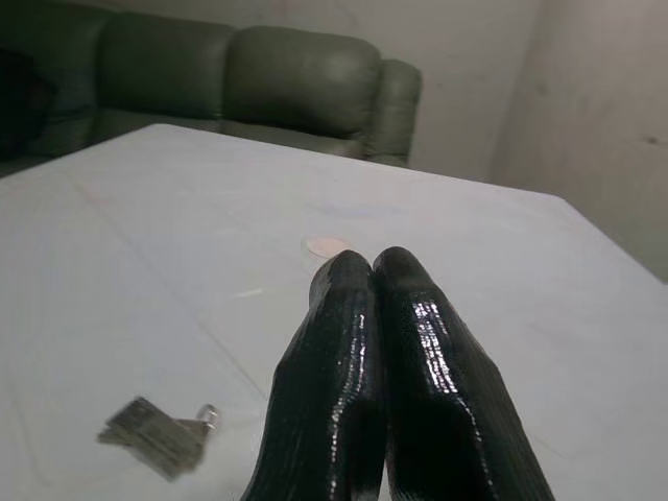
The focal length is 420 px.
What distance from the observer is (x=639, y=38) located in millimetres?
837

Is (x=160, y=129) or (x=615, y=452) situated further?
(x=160, y=129)

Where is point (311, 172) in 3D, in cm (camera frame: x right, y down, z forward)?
(-4.0, -13.4, 77.0)

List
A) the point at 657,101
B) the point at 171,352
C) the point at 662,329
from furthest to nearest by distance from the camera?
the point at 657,101 > the point at 662,329 > the point at 171,352

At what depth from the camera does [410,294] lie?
73mm

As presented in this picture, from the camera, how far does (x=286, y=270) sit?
1.212 ft

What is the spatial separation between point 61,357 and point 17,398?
3.1 centimetres

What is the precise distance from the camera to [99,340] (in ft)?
0.859

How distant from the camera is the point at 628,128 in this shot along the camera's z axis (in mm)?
819

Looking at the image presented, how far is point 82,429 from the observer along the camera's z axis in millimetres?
206

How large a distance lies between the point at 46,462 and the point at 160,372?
0.067 metres

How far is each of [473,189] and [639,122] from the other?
0.339 meters

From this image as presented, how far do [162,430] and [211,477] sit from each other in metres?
0.036

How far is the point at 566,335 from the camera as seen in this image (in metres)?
0.342

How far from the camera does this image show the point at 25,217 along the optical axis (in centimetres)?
38.8

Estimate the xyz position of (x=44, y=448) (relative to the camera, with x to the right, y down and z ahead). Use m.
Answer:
(-0.134, 0.094, 0.195)

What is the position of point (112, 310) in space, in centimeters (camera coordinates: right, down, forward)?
(-15.2, 4.4, 28.9)

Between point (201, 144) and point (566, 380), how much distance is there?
29.56 inches

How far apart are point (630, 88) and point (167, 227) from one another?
35.99 inches

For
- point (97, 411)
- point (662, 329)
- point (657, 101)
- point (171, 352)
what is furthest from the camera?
point (657, 101)

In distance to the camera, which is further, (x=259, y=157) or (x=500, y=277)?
(x=259, y=157)

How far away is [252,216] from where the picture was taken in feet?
1.514
